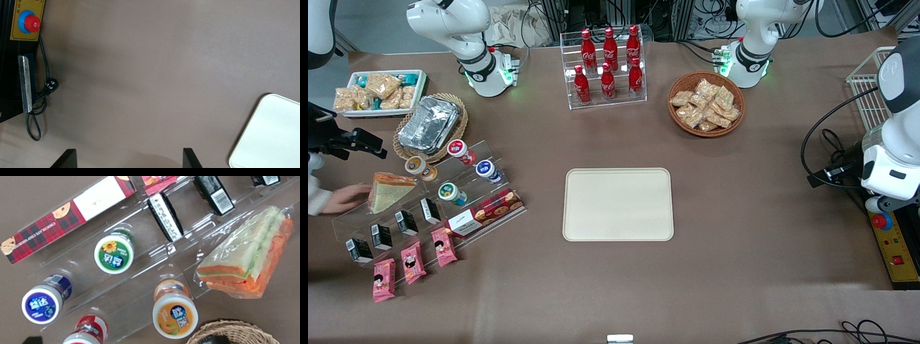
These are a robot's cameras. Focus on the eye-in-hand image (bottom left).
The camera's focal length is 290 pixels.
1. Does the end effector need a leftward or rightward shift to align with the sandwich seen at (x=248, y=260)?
Right.
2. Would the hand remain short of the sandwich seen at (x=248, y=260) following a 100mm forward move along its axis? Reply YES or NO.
YES.
